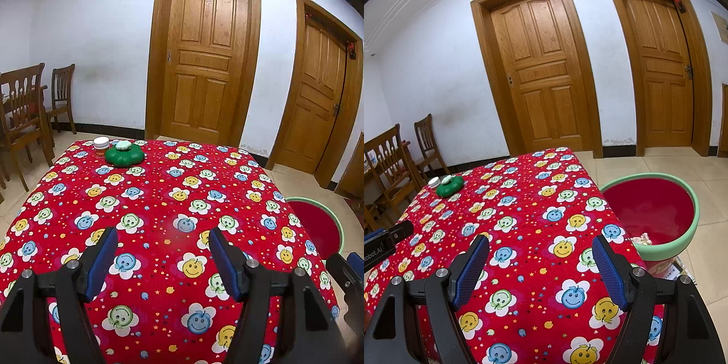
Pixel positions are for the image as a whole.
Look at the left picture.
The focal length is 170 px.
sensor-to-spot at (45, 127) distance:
110.3cm.
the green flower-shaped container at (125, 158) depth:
36.6cm.
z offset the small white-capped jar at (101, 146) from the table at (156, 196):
7.3cm.
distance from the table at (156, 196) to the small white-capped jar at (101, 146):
19.9cm.
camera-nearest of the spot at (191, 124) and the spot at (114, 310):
The spot at (114, 310).
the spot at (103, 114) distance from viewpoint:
170.3cm.
